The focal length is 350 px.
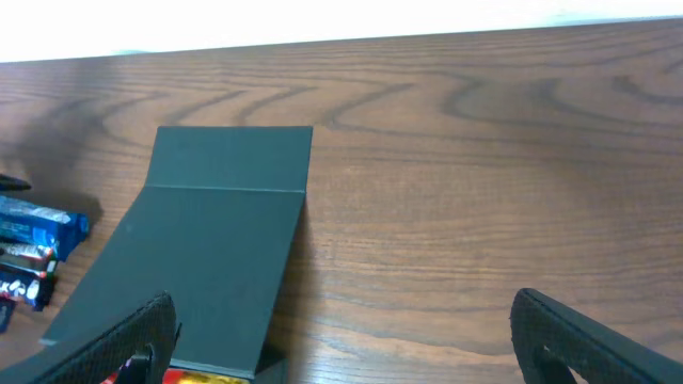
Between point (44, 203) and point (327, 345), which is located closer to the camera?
point (327, 345)

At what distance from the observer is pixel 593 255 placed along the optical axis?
1.018 ft

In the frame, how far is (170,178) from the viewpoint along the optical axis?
408mm

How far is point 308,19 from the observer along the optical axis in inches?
15.99

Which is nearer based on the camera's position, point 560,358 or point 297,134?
point 560,358

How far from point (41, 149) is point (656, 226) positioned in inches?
27.73

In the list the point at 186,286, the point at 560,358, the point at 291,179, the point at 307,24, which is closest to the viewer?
the point at 560,358

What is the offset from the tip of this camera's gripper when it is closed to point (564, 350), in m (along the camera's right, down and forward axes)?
(0.045, -0.003, -0.026)

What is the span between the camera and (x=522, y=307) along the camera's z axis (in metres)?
0.09

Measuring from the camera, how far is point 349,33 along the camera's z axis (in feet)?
1.37

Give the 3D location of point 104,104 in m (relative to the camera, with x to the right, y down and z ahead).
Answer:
(-0.314, -0.115, 0.459)

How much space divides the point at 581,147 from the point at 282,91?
324mm

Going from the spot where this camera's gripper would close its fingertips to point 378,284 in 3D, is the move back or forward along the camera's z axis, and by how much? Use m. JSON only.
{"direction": "forward", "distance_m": 0.243}

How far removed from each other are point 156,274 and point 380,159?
0.818 feet

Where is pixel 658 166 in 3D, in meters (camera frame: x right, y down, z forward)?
(0.298, -0.022, 0.319)

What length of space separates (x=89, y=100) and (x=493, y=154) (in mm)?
516

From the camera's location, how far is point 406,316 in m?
0.33

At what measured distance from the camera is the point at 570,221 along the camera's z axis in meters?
0.32

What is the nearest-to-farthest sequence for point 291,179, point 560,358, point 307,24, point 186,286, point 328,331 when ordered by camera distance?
point 560,358, point 186,286, point 328,331, point 291,179, point 307,24

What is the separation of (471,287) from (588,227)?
0.12 m

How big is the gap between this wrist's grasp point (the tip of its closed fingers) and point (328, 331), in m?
0.26

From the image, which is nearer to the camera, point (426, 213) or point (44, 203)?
point (426, 213)

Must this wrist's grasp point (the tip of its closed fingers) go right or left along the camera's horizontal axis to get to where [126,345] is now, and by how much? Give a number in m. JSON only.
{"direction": "left", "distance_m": 0.048}

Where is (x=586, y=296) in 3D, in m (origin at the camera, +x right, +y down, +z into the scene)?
(0.220, 0.094, 0.303)

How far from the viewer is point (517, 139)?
350mm

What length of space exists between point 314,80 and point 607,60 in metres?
0.31

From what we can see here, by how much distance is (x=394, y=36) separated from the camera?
1.334 feet
